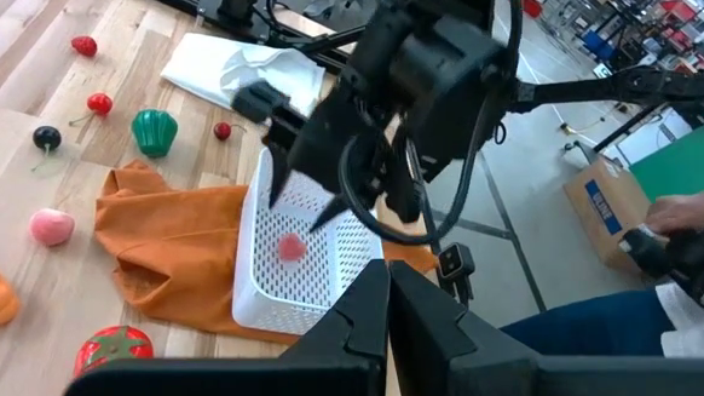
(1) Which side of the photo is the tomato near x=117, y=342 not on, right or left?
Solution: right
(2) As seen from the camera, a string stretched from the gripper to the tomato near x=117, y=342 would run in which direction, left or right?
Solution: left
